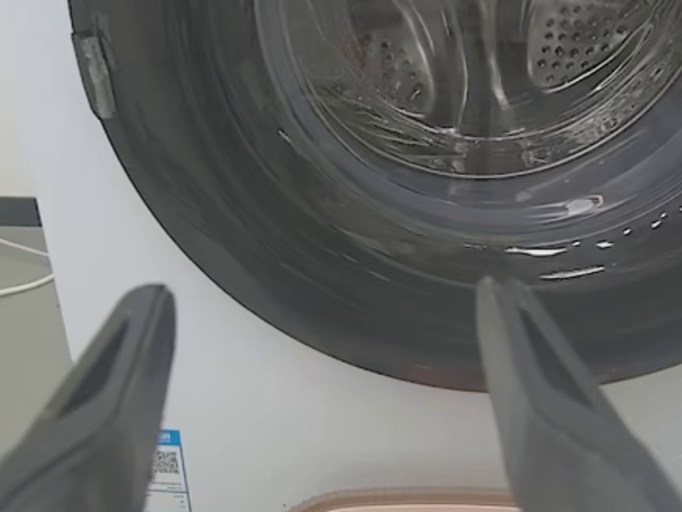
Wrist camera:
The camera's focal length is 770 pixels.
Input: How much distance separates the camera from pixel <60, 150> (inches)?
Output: 19.2 inches
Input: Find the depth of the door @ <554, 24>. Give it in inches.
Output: 18.8 inches
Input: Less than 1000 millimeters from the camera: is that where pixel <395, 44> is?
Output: Yes
